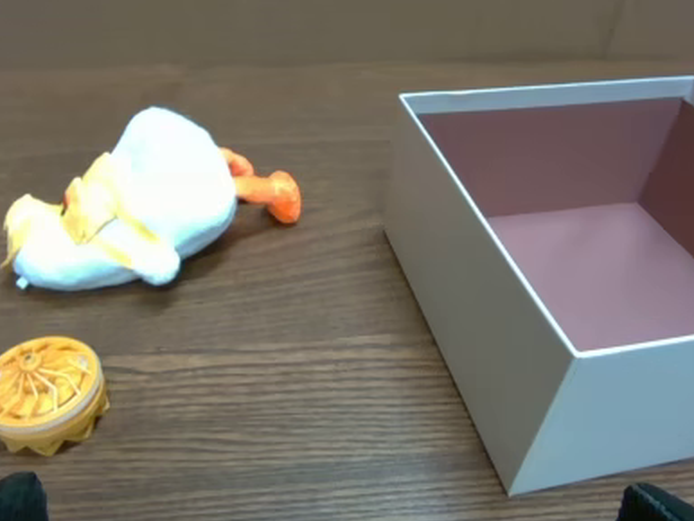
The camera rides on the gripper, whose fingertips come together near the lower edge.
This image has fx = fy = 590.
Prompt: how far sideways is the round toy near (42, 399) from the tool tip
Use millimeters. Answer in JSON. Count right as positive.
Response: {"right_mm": -123}

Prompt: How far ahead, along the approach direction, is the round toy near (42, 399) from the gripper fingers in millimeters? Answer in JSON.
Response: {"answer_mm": 130}

